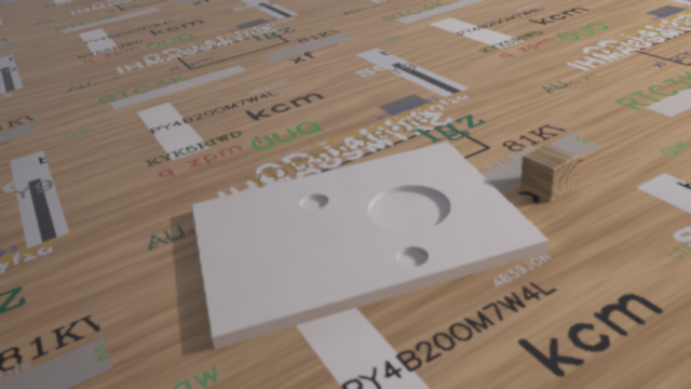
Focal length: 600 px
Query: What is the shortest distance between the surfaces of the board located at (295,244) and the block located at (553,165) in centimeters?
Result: 2.0
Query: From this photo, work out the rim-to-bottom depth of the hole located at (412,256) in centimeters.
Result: 0.4
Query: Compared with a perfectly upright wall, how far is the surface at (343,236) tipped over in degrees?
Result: 90
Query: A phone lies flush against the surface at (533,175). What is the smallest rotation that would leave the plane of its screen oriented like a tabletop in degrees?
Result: 90
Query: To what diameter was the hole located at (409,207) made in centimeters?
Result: 5.1
